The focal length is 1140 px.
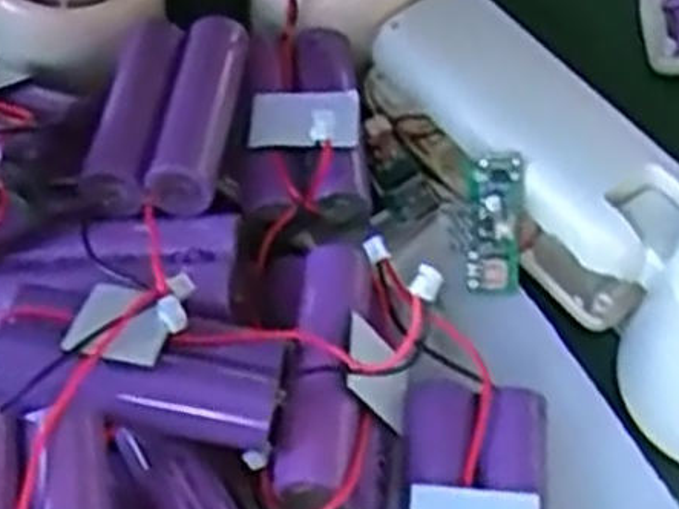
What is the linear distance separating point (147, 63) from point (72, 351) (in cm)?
10.6

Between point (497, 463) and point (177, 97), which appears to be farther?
point (177, 97)

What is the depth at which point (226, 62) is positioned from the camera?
12.89 inches

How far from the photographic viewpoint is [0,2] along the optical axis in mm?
340

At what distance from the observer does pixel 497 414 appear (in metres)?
0.28

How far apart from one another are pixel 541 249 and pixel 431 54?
0.226ft

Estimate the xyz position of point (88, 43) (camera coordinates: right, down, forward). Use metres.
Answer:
(-0.074, -0.062, 0.336)

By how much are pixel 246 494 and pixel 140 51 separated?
132 millimetres

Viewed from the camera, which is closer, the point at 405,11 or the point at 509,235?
the point at 509,235

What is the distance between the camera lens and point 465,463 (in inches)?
10.81

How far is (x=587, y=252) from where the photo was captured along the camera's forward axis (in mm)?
306

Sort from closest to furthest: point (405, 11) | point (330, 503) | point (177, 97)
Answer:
point (330, 503), point (177, 97), point (405, 11)

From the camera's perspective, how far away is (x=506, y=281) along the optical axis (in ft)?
1.04

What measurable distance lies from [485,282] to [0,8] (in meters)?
0.17

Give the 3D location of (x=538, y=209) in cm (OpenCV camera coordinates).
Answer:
(5.5, -1.2, 31.3)

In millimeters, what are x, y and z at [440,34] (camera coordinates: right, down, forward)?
(31, -67, 347)

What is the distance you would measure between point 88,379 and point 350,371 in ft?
0.20

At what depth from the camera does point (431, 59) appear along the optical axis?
343mm

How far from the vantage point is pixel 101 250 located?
29.8 cm

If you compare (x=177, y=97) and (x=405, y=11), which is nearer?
(x=177, y=97)

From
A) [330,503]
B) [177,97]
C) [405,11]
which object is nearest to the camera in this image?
[330,503]

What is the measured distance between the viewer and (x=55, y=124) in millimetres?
311

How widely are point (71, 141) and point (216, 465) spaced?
0.10 meters
